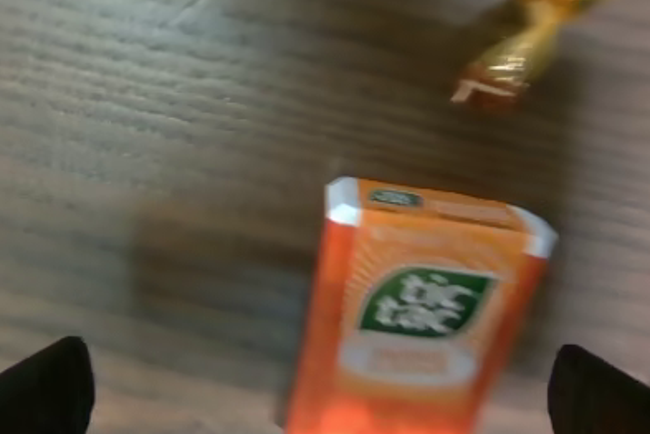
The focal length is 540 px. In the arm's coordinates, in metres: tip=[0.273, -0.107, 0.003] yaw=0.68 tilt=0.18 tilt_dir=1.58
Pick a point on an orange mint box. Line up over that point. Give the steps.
Orange mint box: at (429, 318)
Going straight down, the gripper lands at: (310, 377)
Gap right in the picture ≈ 0.019 m
Gap up in the picture ≈ 0.014 m
Picture right, in the arm's axes = (cos(yaw), sin(yaw)) = (cos(0.68), sin(0.68)) = (0.778, 0.629)
Picture up, in the arm's axes = (-sin(yaw), cos(yaw)) = (-0.629, 0.778)
Move = gap right × picture right + gap up × picture up = 0.019 × (0.778, 0.629) + 0.014 × (-0.629, 0.778) = (0.006, 0.023) m
Goal = tip + move = (0.273, -0.107) + (0.006, 0.023) = (0.279, -0.084) m
Length of the move = √(0.006² + 0.023²) = 0.024 m
Lined up before moving (within 0.02 m)? 0.024 ≥ 0.02, so no
